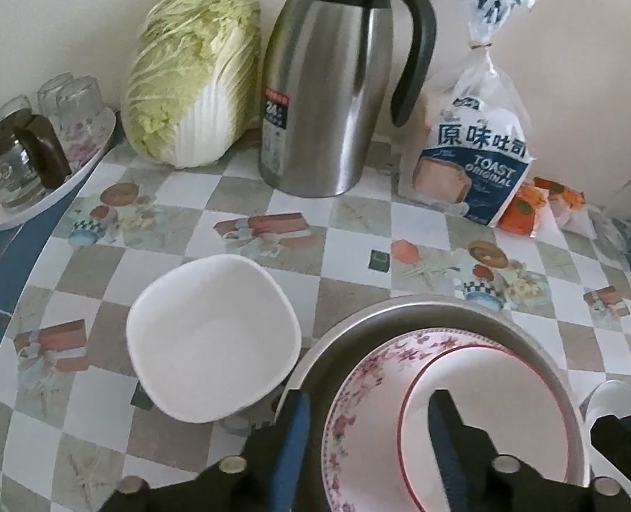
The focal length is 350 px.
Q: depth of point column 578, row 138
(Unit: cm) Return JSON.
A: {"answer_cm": 41.1}
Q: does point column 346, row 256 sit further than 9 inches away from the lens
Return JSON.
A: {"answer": true}
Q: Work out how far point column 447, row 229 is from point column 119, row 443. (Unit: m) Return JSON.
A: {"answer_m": 0.388}
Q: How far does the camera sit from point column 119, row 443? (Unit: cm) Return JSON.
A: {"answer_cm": 21.1}
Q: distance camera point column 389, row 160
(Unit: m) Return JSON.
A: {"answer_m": 0.452}
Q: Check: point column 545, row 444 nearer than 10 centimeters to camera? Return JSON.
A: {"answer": false}
